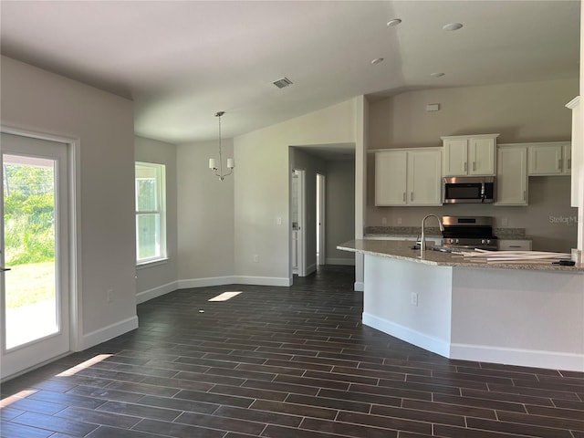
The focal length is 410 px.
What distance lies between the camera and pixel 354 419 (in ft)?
8.60

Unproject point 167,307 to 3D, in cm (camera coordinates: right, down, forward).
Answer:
(-167, 119, 549)

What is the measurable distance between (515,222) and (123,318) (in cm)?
574

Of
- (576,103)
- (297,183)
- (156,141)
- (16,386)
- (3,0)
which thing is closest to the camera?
(3,0)

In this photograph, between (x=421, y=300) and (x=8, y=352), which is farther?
(x=421, y=300)

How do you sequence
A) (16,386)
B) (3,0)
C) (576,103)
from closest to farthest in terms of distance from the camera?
(3,0) → (16,386) → (576,103)

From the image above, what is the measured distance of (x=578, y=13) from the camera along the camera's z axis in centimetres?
386

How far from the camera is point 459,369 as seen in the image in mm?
3424

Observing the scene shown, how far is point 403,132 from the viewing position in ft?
22.3

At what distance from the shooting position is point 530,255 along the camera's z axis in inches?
142

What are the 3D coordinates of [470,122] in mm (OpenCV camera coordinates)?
(2837, -1531, 6516)

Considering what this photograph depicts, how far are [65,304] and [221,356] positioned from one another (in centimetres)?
152

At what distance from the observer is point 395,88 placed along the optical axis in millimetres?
6363

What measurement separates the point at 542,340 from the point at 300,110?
4.44 meters

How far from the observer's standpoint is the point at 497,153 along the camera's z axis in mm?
6117

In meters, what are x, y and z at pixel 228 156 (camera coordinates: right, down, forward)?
(-1.08, -1.06, 6.96)

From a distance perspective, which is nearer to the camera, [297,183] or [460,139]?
[460,139]

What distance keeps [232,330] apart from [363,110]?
153 inches

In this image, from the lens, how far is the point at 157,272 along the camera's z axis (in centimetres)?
618

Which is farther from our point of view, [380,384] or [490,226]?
[490,226]

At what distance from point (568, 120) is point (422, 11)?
12.6 ft

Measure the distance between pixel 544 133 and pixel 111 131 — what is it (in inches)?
238

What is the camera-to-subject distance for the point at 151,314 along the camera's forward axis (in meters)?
5.18
